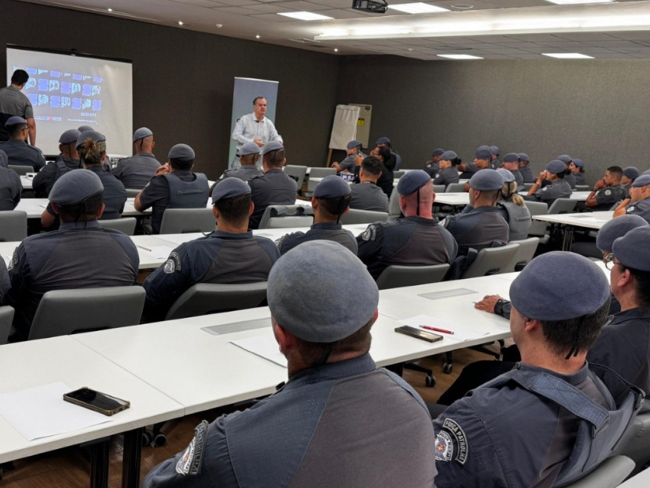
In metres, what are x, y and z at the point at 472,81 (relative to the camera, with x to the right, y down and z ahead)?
(3.09, -3.42, 14.66)

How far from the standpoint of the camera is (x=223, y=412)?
3.77 metres

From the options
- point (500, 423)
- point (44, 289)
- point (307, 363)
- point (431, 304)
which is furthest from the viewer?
point (431, 304)

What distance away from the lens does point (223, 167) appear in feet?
49.8

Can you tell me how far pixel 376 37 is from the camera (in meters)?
12.1

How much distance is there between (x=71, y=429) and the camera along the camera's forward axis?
68.0 inches

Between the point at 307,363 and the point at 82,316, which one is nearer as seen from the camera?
the point at 307,363

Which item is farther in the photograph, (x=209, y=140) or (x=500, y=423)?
(x=209, y=140)

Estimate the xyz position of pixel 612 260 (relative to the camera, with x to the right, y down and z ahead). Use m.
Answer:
(1.10, 0.06, 2.71)

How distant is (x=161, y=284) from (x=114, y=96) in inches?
405

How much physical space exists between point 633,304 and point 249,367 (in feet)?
4.45

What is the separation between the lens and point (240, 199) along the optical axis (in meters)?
3.26

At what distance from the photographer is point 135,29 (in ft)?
42.3

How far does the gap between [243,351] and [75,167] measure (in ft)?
13.3

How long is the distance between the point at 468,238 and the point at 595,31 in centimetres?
543

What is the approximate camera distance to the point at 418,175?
14.3ft

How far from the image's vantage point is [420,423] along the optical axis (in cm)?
137

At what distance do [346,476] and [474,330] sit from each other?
1.98 m

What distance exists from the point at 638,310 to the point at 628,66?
37.6 feet

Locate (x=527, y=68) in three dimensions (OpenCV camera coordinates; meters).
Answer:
(3.97, -3.47, 13.79)

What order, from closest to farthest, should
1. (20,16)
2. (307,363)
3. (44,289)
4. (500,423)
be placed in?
(307,363), (500,423), (44,289), (20,16)

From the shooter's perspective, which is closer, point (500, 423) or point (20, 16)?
point (500, 423)

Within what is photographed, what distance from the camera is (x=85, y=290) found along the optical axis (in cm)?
260
